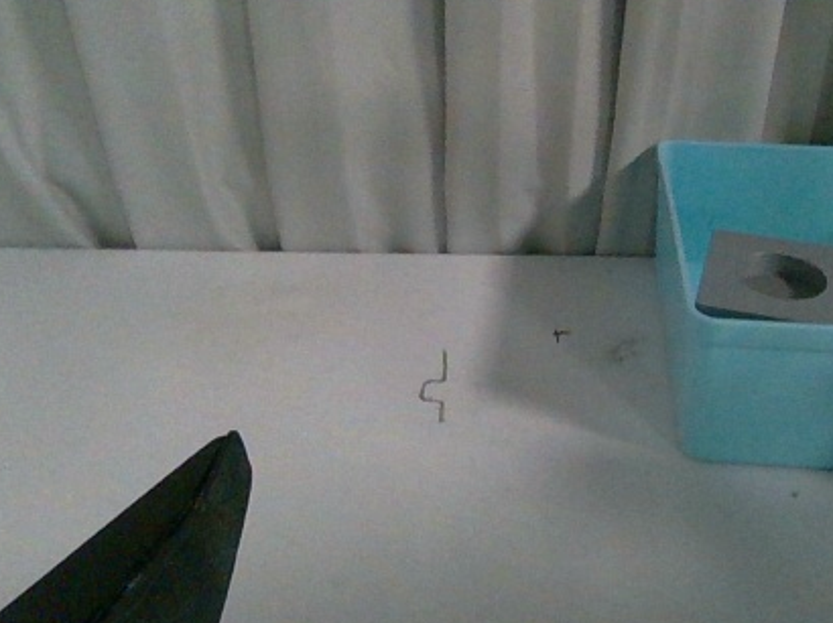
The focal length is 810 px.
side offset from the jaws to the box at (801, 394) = Right: 0.156 m.
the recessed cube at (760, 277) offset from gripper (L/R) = Right: 0.156 m.
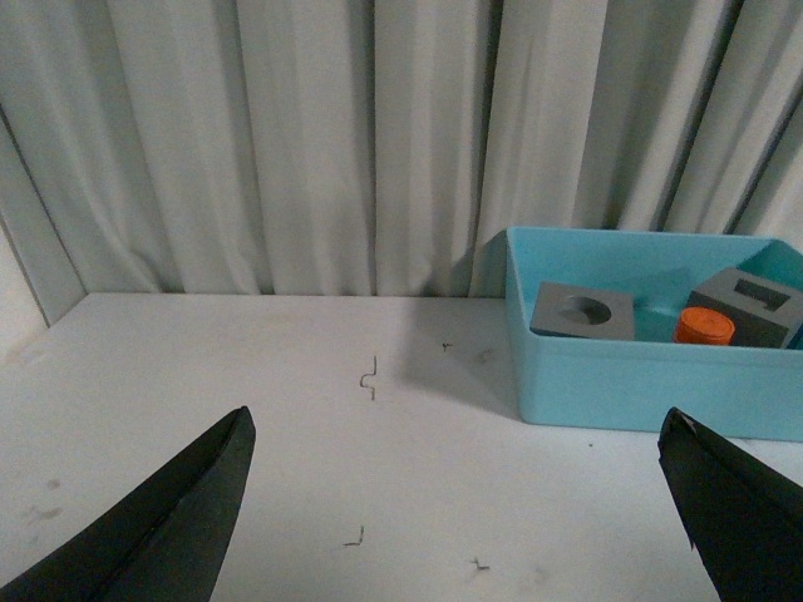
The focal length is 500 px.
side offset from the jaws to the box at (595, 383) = Right: 0.156 m.
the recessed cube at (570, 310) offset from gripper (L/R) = Right: 0.157 m.
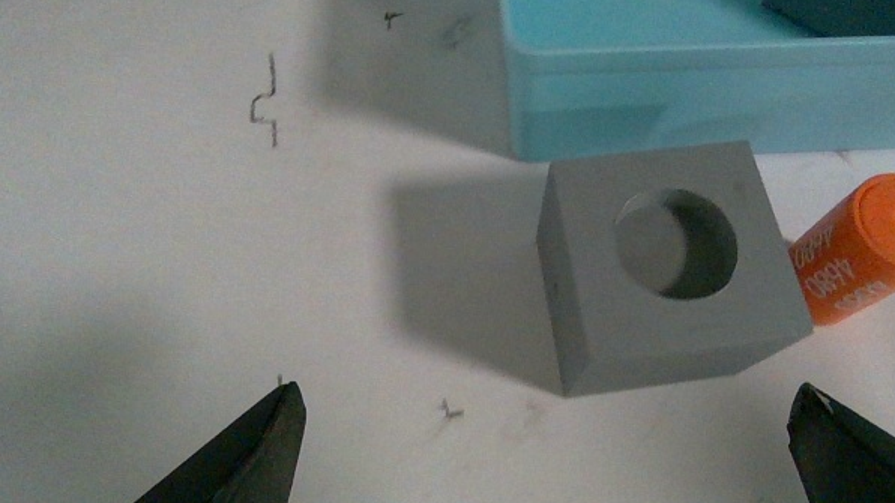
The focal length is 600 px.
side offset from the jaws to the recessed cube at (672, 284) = Right: 0.072 m.
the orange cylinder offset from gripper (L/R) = Right: 0.164 m.
